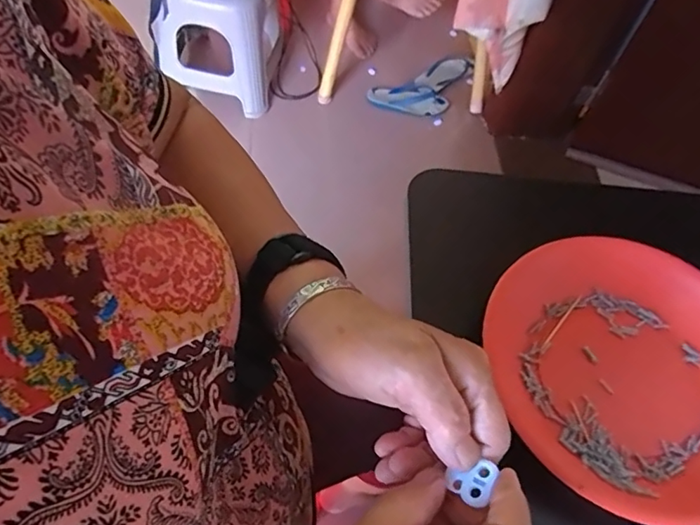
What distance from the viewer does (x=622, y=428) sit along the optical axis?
0.344 m

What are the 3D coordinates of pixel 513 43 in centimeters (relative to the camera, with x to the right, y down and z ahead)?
(39.8, -52.8, 139.5)

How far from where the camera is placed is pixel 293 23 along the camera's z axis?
5.398ft

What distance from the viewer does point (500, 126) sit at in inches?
68.01

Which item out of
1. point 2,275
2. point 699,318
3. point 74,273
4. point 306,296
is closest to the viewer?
point 2,275

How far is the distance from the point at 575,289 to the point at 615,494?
0.151 metres

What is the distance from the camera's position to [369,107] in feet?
5.580

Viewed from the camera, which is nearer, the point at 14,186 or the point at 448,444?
the point at 14,186

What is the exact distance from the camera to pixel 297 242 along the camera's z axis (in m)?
0.301

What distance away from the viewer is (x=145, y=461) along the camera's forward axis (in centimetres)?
19.5

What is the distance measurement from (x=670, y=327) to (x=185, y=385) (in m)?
0.346

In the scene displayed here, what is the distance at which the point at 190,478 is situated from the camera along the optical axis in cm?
21.5

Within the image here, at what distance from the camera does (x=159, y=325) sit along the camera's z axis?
21.9 centimetres

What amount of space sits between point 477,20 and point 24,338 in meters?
1.399

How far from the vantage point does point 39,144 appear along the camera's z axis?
0.195 m

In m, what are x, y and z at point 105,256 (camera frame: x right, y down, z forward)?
(-0.095, -0.002, 0.203)

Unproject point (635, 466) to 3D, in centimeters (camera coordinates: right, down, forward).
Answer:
(17.8, 12.8, 32.7)

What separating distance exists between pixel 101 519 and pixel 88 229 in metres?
0.105

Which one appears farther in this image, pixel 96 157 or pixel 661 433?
pixel 661 433

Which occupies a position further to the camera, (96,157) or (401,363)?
(401,363)

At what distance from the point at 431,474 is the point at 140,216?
0.178 m

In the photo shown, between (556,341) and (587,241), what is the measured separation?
81 mm

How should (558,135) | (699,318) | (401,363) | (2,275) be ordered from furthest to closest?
(558,135)
(699,318)
(401,363)
(2,275)
